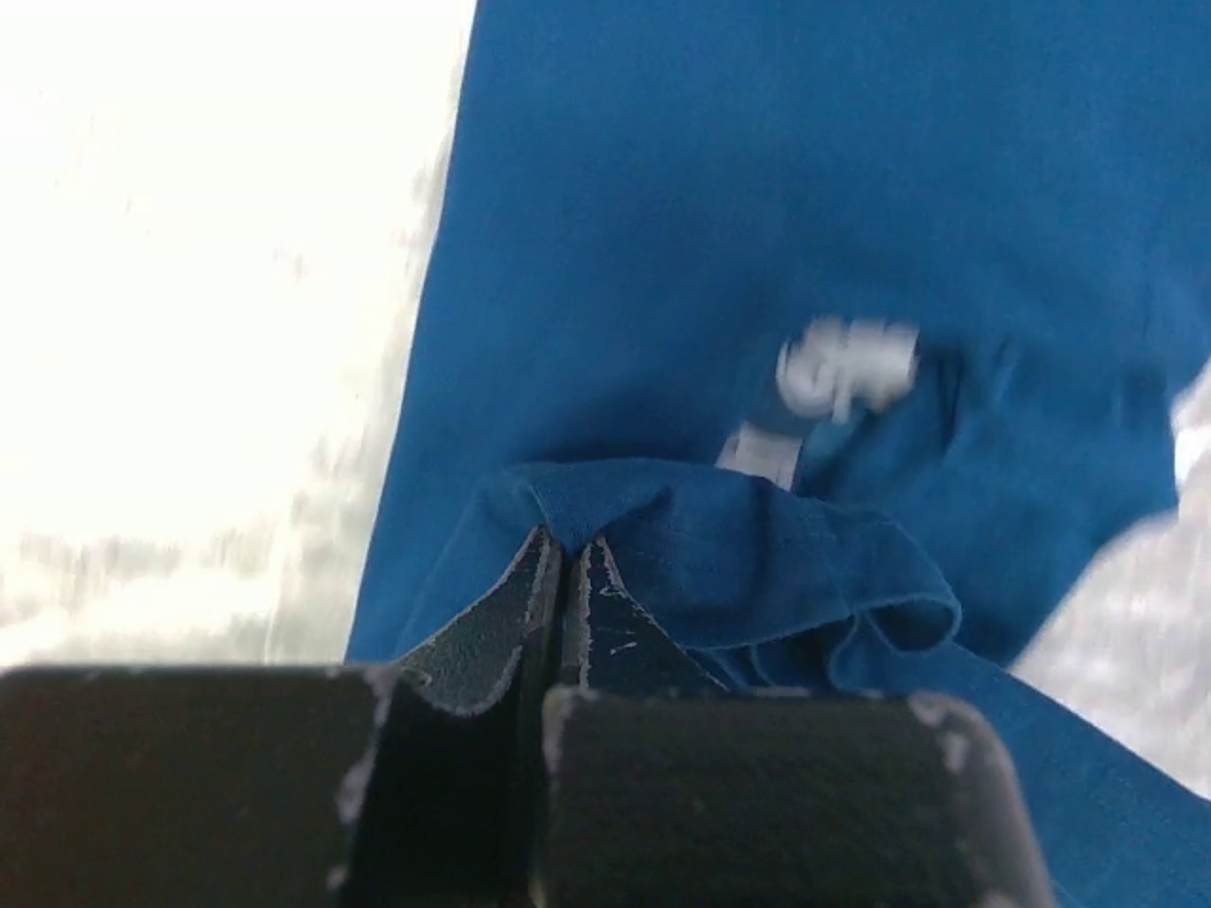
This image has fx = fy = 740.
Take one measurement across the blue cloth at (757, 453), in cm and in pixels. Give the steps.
Physical span ≈ 22.0 cm
Opposite edges: (394, 453), (1172, 453)
Apparent span = 1172 - 394 = 778 px
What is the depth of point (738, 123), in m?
0.172
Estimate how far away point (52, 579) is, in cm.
18.6
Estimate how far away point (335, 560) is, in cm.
19.9
